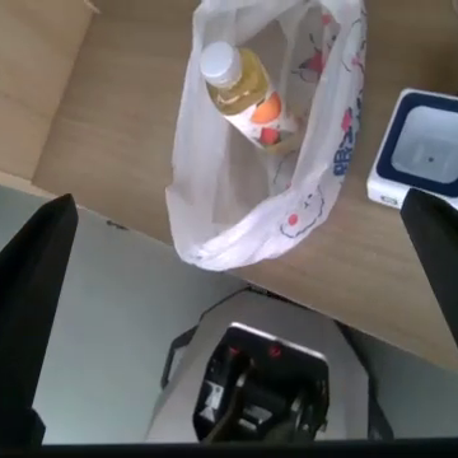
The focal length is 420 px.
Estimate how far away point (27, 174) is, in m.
0.725
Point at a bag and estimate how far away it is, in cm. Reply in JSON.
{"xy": [224, 202], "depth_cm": 51.3}
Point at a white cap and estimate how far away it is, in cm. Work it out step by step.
Position in the image: (222, 65)
Opposite edges: (220, 41), (220, 87)
Span in pixels = 87 - 41 = 46 px
Actual span ≈ 4.2 cm
Distance from the camera = focal length · actual span / span in pixels = 420 · 4.2 / 46 = 38.3 cm
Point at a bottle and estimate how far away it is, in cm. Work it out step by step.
Position in the image: (249, 103)
Opposite edges: (222, 115), (271, 84)
Span in pixels = √((271 - 222)² + (115 - 84)²) = 58 px
Actual span ≈ 6.2 cm
Distance from the camera = focal length · actual span / span in pixels = 420 · 6.2 / 58 = 44.9 cm
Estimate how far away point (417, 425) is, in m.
0.990
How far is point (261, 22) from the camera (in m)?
0.455
